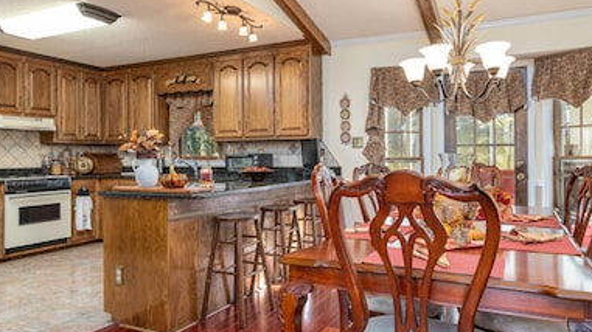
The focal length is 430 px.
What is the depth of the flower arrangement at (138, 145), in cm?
296.7
